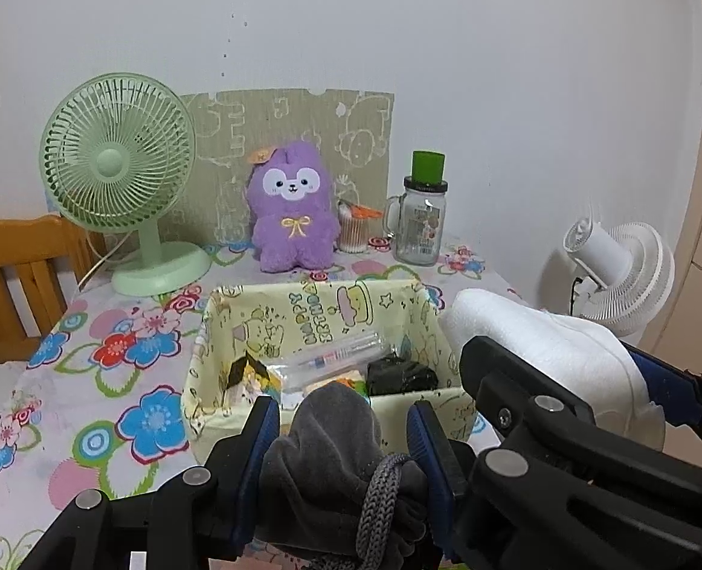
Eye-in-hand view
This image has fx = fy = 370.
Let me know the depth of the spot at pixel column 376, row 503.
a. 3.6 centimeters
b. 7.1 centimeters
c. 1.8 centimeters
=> b. 7.1 centimeters
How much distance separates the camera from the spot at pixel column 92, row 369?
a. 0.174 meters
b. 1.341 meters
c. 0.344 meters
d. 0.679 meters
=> c. 0.344 meters
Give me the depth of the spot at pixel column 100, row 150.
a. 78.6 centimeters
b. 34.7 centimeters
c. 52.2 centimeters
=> b. 34.7 centimeters
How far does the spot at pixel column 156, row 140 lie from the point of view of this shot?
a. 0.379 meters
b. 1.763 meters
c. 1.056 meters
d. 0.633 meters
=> a. 0.379 meters
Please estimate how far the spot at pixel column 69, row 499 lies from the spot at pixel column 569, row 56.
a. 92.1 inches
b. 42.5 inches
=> b. 42.5 inches
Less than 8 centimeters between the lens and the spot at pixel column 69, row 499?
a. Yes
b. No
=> b. No
